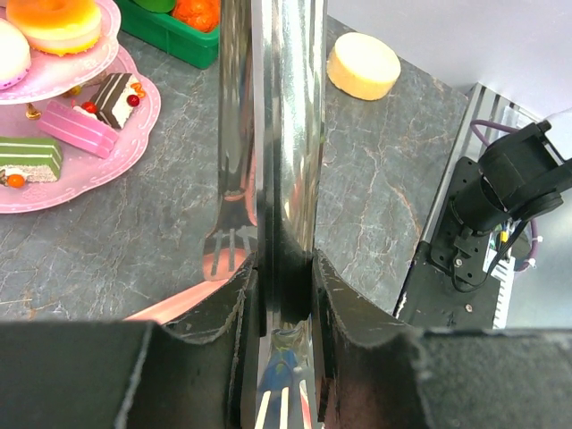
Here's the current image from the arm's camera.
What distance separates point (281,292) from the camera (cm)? 9.8 cm
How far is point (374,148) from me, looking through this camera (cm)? 49.6 cm
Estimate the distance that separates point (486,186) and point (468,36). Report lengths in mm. 323 mm
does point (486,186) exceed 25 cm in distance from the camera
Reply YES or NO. YES
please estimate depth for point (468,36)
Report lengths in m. 0.585 m
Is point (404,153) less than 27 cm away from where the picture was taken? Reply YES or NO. NO
